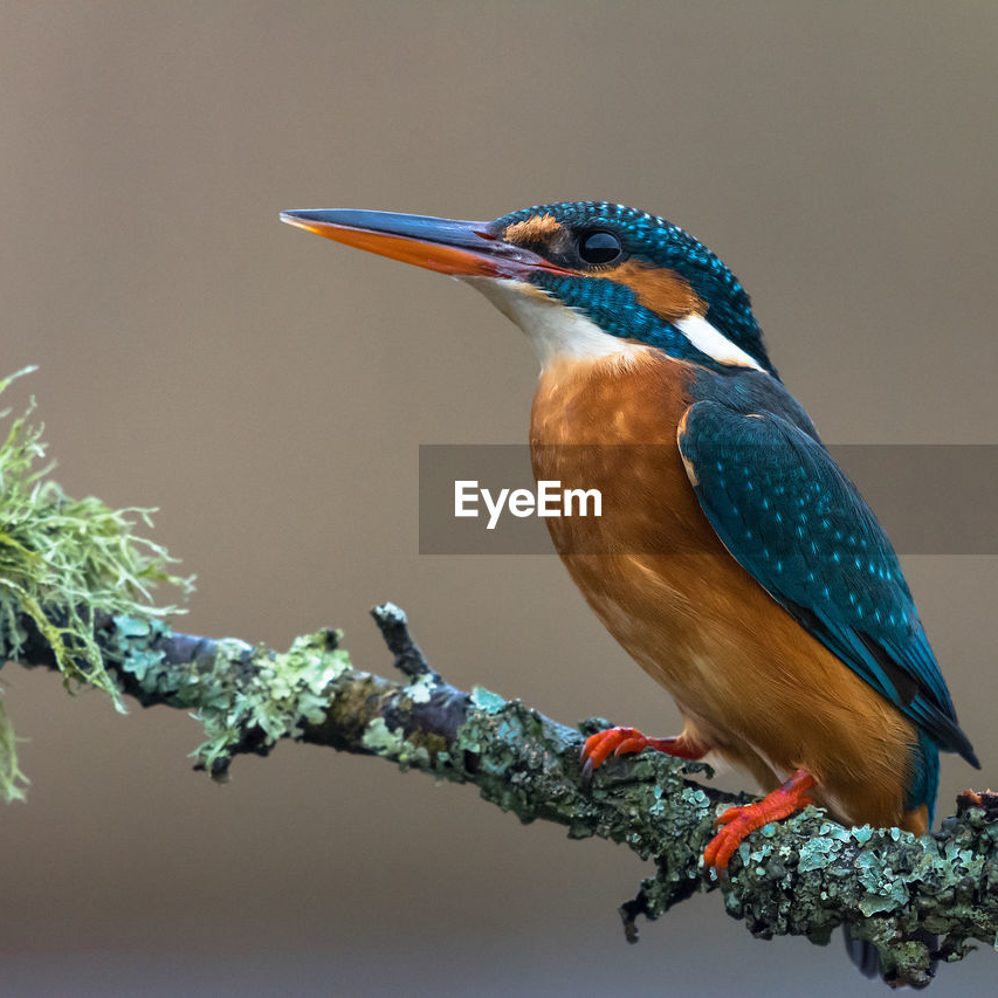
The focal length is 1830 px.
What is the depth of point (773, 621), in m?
0.301
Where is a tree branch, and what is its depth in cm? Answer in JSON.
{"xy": [648, 802], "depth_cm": 29.7}
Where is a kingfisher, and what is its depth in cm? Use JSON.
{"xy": [707, 513], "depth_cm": 29.9}
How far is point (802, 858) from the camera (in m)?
0.273
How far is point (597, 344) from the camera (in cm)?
31.8
